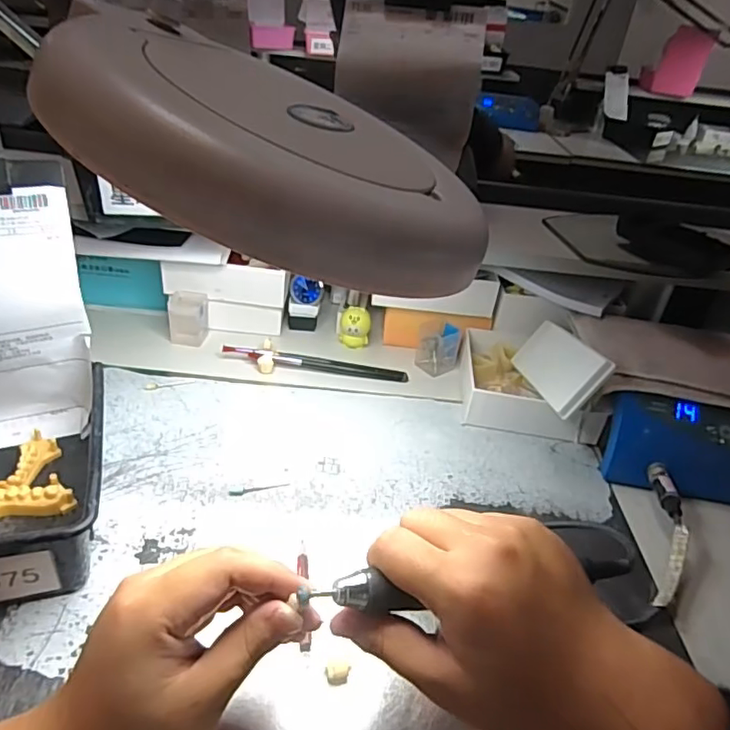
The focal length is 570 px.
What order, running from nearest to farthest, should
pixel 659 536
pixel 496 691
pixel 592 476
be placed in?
pixel 496 691 < pixel 659 536 < pixel 592 476

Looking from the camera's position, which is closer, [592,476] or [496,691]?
[496,691]

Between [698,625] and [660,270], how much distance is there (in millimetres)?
317

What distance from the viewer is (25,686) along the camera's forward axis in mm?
313

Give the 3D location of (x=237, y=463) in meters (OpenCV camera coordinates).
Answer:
(-0.107, 0.082, 0.476)

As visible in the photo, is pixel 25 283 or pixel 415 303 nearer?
pixel 25 283

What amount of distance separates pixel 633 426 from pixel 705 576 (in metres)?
0.124

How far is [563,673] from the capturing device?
24.3 cm

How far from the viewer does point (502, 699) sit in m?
0.241

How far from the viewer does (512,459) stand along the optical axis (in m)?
0.517

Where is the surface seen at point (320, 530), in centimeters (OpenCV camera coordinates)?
(-3.3, 12.2, 42.4)

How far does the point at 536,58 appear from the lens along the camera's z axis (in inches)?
78.21

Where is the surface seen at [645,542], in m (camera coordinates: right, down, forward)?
(0.221, 0.139, 0.457)

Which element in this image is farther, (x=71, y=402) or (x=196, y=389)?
(x=196, y=389)

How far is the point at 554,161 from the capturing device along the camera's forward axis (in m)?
1.632

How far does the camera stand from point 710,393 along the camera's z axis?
500mm

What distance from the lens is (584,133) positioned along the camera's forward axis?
2.064 m

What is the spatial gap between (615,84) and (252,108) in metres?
2.045

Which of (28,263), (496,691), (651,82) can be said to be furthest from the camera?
(651,82)

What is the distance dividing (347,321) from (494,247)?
18.0 cm

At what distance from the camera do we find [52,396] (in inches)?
18.39

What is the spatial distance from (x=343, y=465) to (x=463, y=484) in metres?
0.102

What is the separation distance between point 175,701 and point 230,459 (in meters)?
0.252
